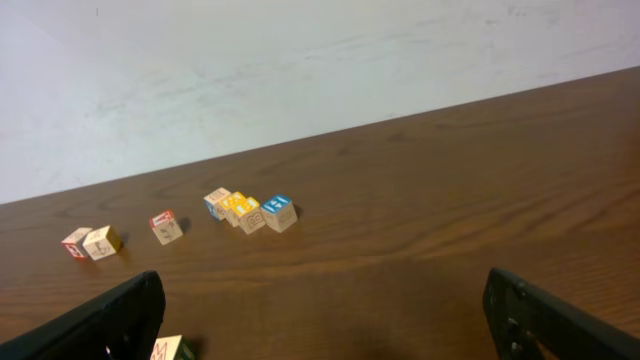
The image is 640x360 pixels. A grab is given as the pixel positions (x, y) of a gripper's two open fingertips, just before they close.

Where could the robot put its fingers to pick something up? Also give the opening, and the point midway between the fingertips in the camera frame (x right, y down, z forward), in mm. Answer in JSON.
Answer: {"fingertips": [[220, 235], [260, 198]], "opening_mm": 79, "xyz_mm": [-99, 49, 428]}

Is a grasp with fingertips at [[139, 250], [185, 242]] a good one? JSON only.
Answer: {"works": false, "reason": "slips"}

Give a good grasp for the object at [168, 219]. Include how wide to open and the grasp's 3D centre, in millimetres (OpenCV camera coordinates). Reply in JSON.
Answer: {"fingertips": [[147, 236], [192, 227]], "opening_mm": 65, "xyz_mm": [-198, 72, 435]}

